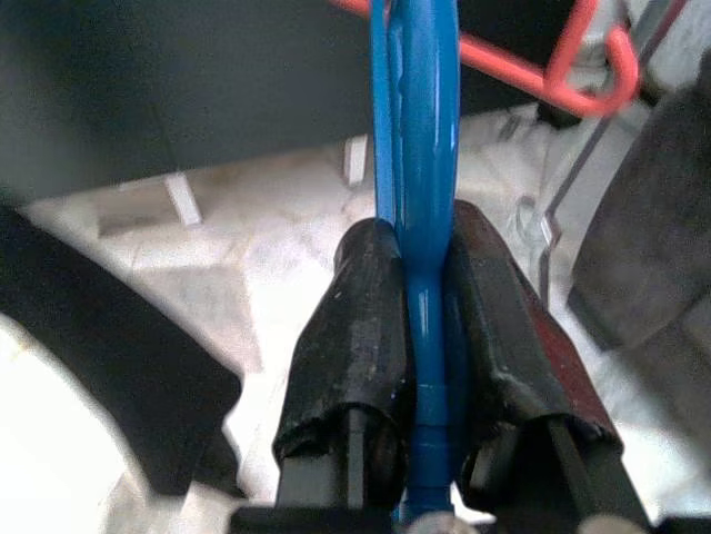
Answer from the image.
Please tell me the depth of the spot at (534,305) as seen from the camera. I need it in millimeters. 65
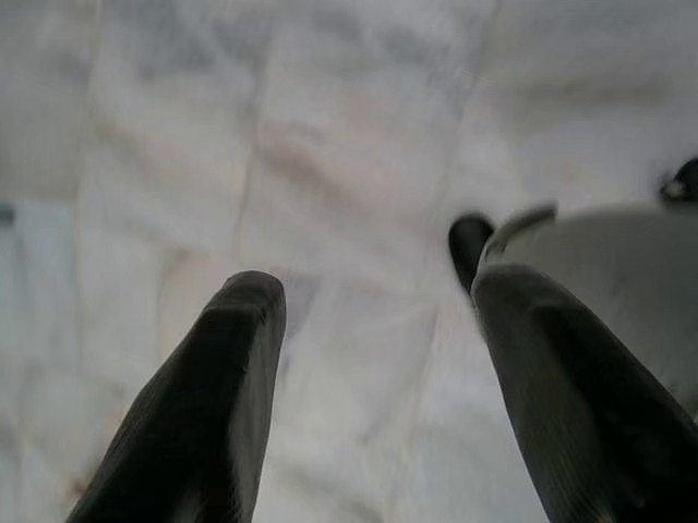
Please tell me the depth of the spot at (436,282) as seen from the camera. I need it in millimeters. 635
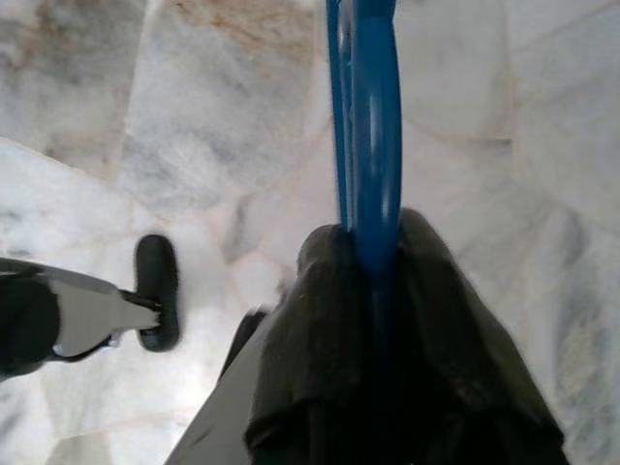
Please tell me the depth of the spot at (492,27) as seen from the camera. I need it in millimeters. 649
